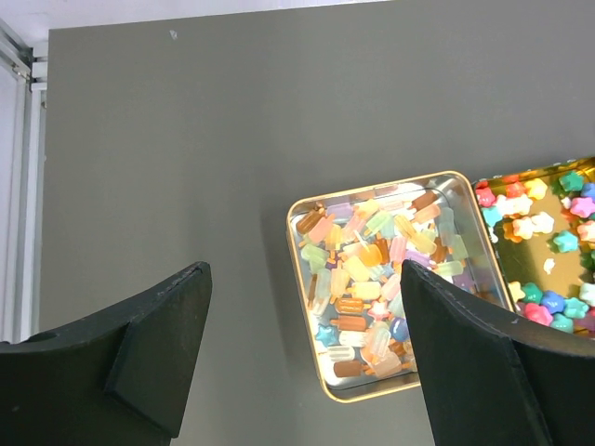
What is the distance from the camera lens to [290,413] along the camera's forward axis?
13.61 inches

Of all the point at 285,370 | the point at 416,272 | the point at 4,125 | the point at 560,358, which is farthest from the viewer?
the point at 4,125

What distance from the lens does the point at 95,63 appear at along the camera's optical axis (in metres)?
0.431

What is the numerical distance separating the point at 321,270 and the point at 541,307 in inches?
8.76

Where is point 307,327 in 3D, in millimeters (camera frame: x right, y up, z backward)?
(5, -103, -360)

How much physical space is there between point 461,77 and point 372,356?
0.346m

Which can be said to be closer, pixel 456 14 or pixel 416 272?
pixel 416 272

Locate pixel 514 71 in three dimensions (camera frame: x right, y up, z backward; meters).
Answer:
(0.265, 0.190, -0.448)

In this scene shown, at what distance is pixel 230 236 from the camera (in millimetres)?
385

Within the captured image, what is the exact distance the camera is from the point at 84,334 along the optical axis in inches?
2.96

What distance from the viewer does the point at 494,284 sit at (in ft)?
1.158

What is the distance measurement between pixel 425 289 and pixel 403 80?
38.6 centimetres

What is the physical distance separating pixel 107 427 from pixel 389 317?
31.8 cm

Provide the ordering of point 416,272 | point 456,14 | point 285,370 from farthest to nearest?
point 456,14 > point 285,370 > point 416,272

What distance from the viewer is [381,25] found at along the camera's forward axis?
45.8cm

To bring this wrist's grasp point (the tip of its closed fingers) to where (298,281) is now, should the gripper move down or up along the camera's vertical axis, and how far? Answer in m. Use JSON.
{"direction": "down", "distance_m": 0.038}

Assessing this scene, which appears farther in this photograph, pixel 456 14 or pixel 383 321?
pixel 456 14

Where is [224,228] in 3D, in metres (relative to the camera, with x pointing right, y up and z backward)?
(-0.083, -0.005, -0.387)

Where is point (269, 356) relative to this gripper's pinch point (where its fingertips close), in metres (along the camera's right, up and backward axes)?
(-0.034, -0.112, -0.209)

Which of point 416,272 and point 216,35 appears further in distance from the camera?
point 216,35

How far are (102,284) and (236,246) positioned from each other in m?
0.141

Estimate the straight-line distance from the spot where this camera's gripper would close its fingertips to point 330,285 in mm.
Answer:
225

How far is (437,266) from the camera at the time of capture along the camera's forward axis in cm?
37.7

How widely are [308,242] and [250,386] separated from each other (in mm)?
153

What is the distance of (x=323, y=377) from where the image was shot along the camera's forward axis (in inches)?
13.08

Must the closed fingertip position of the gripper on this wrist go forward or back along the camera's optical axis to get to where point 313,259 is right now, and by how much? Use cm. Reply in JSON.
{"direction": "forward", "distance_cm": 22.4}

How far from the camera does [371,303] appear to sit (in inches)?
14.35
